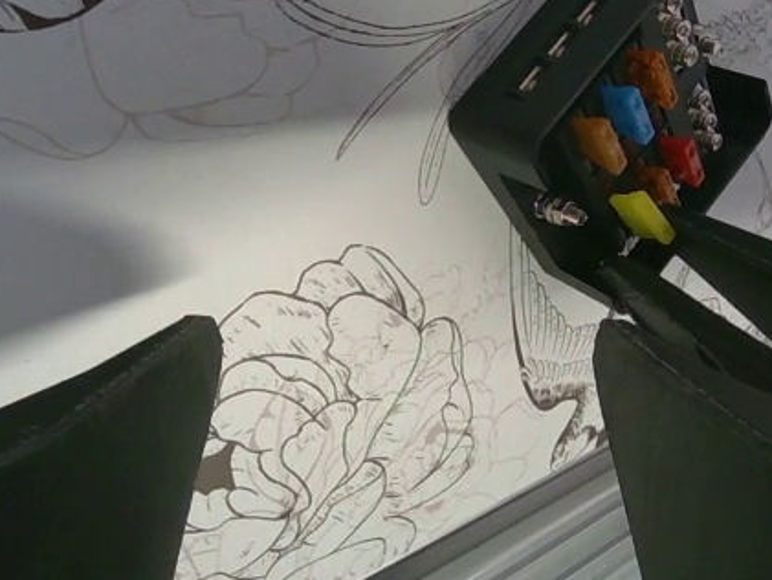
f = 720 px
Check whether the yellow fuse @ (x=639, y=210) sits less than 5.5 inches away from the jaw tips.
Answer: Yep.
